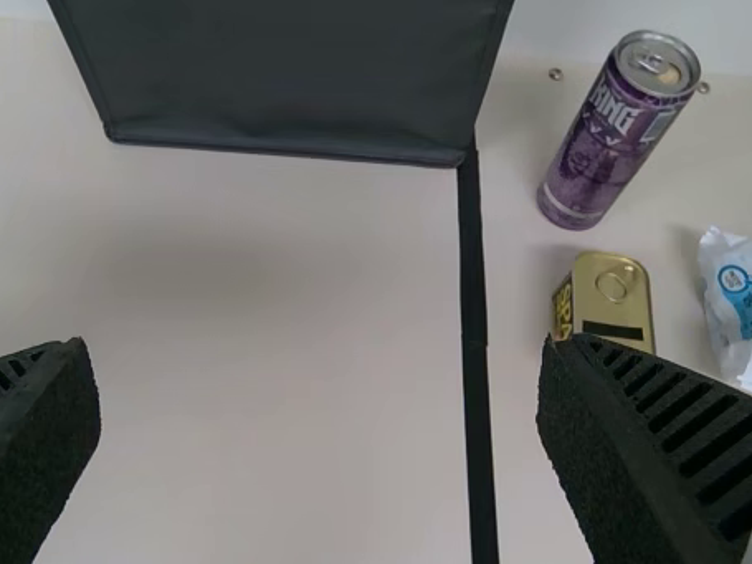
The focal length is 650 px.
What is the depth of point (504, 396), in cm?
45.8
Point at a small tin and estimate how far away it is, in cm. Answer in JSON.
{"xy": [604, 296], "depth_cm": 44.8}
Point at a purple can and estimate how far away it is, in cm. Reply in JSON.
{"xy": [648, 81], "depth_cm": 39.2}
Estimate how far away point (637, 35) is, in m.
0.407
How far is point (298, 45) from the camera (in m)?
0.438
